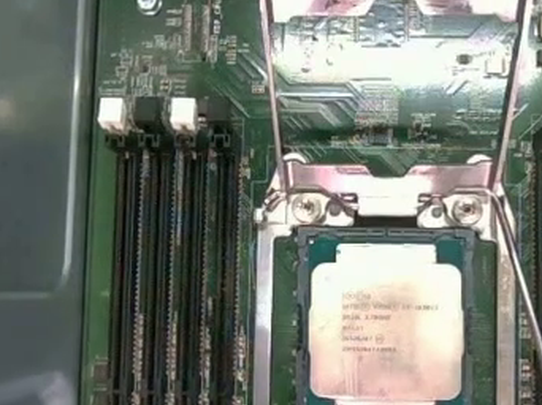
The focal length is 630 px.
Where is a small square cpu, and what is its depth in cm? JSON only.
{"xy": [384, 296], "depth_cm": 17.8}
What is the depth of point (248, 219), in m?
0.188
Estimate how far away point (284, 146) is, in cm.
19.0
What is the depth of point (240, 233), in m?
0.188
